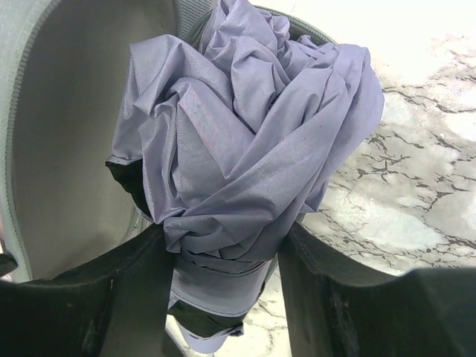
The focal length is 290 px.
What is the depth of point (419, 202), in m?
0.157
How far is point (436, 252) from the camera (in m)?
0.165
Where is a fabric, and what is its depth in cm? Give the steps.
Pixel: (245, 141)
Edge pixels: (123, 97), (301, 213)
Span in pixels = √((301 − 123)² + (213 − 97)²) = 212 px
Actual span ≈ 7.6 cm
Depth = focal length × actual span ÷ span in pixels = 290 × 7.6 ÷ 212 = 10.4 cm
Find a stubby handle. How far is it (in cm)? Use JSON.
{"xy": [201, 343], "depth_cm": 15.5}
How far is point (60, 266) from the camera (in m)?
0.137
